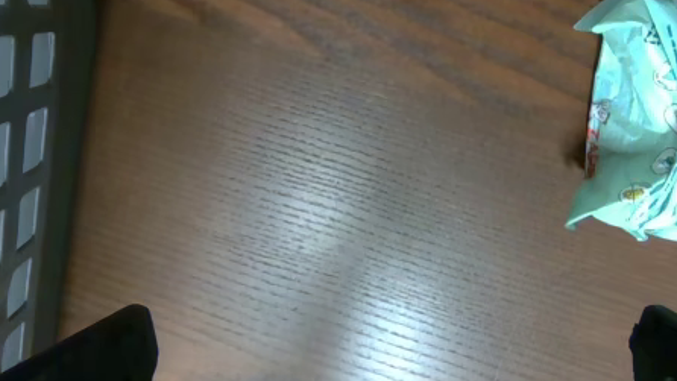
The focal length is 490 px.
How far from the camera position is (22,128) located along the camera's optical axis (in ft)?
0.656

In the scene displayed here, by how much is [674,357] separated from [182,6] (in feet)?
0.768

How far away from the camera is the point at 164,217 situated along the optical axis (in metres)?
0.278

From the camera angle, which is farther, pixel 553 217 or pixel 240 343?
pixel 240 343

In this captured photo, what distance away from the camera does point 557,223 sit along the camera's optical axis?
242 mm

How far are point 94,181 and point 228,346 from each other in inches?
4.70

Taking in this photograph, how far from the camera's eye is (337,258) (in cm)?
27.0

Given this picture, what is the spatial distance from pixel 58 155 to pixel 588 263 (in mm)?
265

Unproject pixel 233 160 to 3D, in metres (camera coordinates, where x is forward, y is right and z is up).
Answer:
(0.259, -0.053, 0.016)

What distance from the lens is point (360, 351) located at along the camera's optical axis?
0.288 m

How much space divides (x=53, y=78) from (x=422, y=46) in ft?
0.513

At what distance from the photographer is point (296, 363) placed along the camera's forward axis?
0.298 meters

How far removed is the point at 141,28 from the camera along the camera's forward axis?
243mm

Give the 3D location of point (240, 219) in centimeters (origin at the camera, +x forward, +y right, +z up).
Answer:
(27.1, -5.1, -1.5)

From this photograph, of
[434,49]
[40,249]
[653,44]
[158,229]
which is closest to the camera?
[653,44]

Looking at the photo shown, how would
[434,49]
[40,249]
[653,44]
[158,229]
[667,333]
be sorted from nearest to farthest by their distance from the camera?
1. [667,333]
2. [653,44]
3. [434,49]
4. [40,249]
5. [158,229]

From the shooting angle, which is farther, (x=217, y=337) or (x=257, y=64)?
(x=217, y=337)

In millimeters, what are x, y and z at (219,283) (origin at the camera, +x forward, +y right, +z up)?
(287, -66, -51)

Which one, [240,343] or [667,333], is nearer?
[667,333]

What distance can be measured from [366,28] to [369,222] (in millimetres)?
98

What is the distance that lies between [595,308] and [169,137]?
0.242 m

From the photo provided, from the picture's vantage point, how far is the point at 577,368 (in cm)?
26.9

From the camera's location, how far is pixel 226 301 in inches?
11.45
